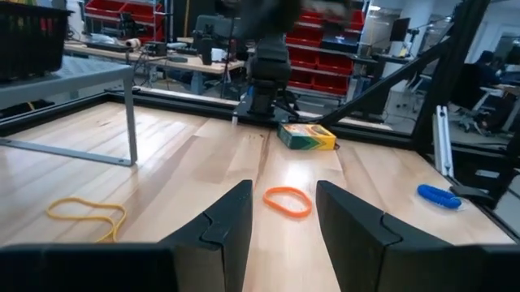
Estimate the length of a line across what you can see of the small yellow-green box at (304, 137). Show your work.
Physical size ≈ 11.1 cm
Endpoints: (279, 137), (335, 137)
Size in the image = 335 - 279 = 56 px
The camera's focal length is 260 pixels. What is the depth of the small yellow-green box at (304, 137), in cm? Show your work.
Depth = focal length · physical size / size in the image = 260 · 11.1 / 56 = 51.5 cm
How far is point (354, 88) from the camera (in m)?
3.85
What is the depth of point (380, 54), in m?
3.68
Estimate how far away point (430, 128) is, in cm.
56.0
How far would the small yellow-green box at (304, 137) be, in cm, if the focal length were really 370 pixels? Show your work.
Depth = focal length · physical size / size in the image = 370 · 11.1 / 56 = 73.3 cm
